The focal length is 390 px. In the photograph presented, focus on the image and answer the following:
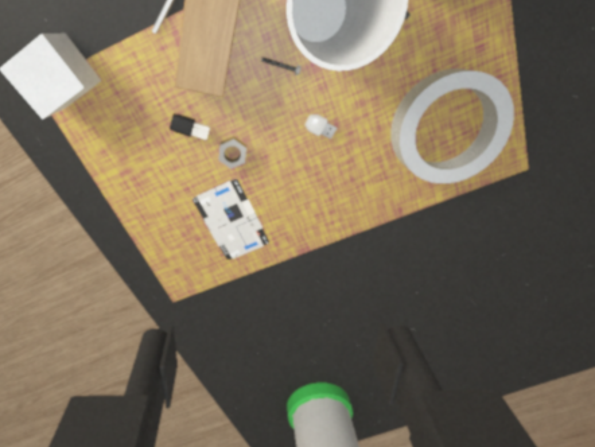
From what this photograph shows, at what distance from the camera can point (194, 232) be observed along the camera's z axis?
425 millimetres

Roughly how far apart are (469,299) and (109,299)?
1.153 metres

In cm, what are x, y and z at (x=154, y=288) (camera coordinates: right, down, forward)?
(-17.3, 7.8, 45.1)

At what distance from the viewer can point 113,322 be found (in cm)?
131.7

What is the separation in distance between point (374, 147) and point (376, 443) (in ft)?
5.735

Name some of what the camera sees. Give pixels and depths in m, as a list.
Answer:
- block [207,28]: 0.305 m
- card [230,220]: 0.423 m
- bolt [283,65]: 0.358 m
- USB stick [319,125]: 0.383 m
- cup [347,0]: 0.339 m
- nut [238,146]: 0.376 m

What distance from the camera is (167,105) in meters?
0.362

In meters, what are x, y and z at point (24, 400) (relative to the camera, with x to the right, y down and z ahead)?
(-1.087, 0.706, 1.427)

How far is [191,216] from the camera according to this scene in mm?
416

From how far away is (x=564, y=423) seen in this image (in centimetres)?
185.7

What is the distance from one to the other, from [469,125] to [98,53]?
0.359 meters

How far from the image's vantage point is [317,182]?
41.9 cm

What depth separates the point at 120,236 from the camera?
415 millimetres

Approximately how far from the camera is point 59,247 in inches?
45.76
